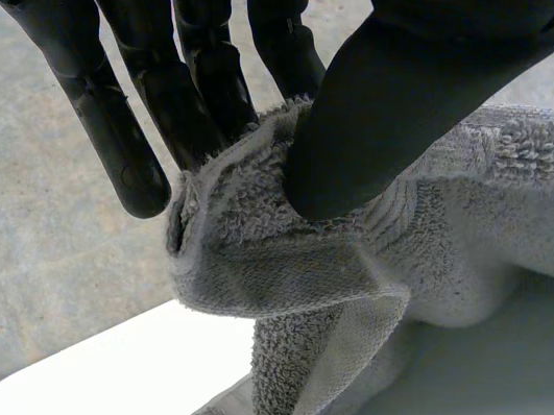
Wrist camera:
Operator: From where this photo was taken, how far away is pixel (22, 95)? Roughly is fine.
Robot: 0.52 m.
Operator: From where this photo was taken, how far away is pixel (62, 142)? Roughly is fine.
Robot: 0.54 m.
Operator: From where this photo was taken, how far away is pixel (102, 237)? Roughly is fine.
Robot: 0.57 m.
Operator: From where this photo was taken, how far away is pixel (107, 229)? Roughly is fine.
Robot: 0.58 m.
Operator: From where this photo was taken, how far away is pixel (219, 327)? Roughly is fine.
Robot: 0.53 m.
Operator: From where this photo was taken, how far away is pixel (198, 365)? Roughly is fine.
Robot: 0.48 m.
